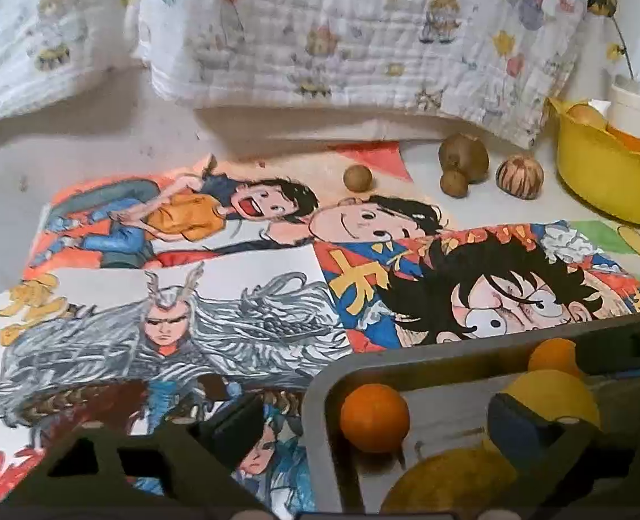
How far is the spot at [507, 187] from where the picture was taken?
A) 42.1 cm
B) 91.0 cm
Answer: A
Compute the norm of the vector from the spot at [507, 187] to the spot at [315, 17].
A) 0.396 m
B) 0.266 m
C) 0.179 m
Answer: B
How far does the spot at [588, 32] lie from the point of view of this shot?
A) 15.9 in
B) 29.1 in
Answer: A
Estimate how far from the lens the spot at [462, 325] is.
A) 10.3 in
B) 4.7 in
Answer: A
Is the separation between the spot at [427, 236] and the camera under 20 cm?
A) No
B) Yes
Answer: A
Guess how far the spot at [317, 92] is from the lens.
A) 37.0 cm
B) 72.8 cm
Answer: A
